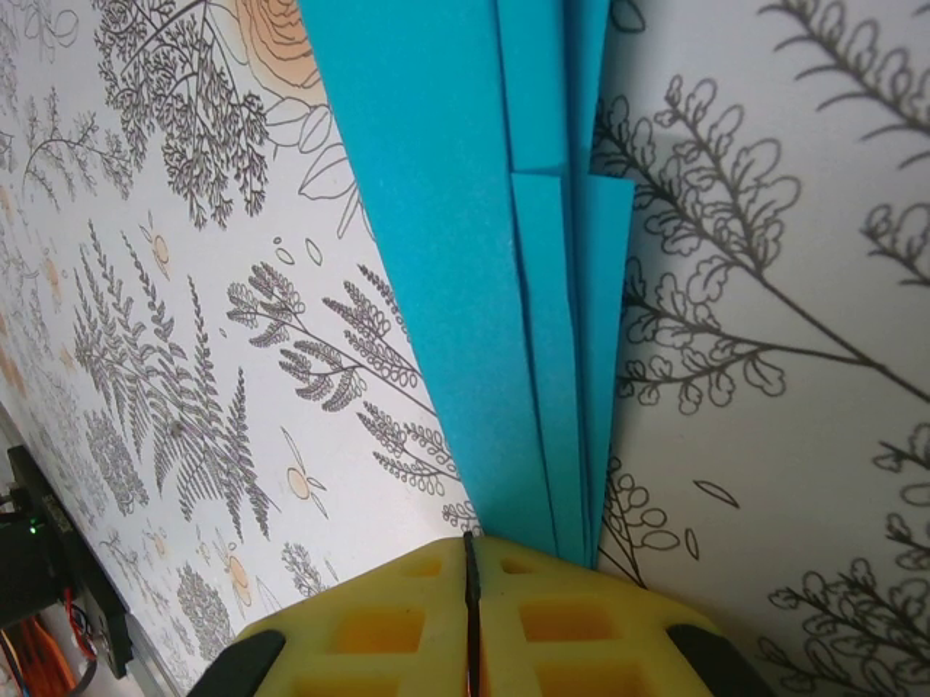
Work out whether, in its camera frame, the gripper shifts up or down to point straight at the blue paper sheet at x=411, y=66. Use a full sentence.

For pointing at the blue paper sheet at x=411, y=66, the required shift in the wrist image is up.

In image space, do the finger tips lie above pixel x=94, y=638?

Yes.

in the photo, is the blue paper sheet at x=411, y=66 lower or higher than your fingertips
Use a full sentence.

The blue paper sheet at x=411, y=66 is higher in the photo.

